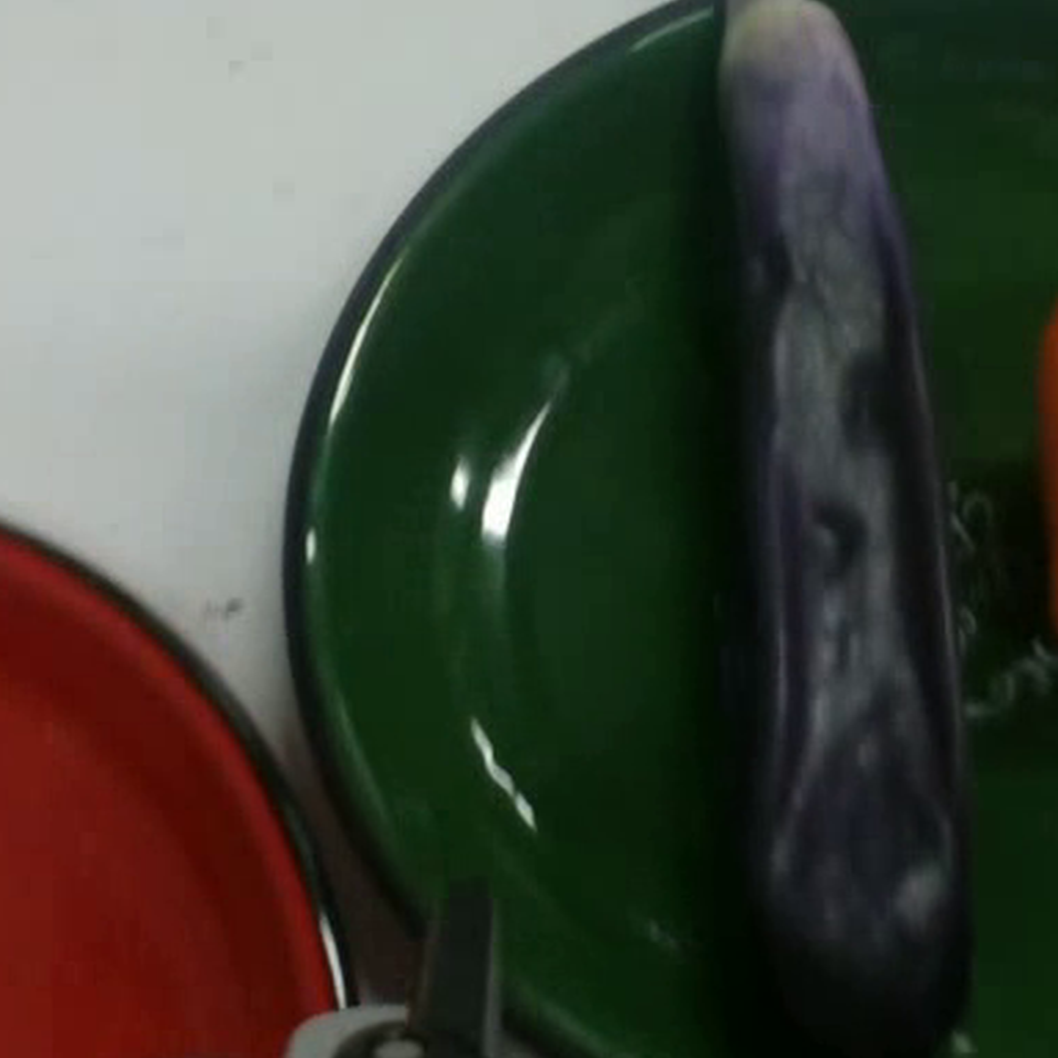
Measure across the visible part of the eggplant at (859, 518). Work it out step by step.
Actual size ≈ 3.1 cm
Edge pixels: (746, 526), (944, 513)
Size in pixels = √((944 - 746)² + (526 - 513)²) = 198 px
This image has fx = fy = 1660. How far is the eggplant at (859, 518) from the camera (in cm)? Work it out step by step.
Distance = focal length · actual size / size in pixels = 1660 · 3.1 / 198 = 26.0 cm
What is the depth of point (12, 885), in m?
0.304
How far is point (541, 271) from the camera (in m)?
0.312
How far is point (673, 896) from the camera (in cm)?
28.6
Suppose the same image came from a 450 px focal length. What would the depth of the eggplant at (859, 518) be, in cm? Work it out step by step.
Distance = focal length · actual size / size in pixels = 450 · 3.1 / 198 = 7.0 cm
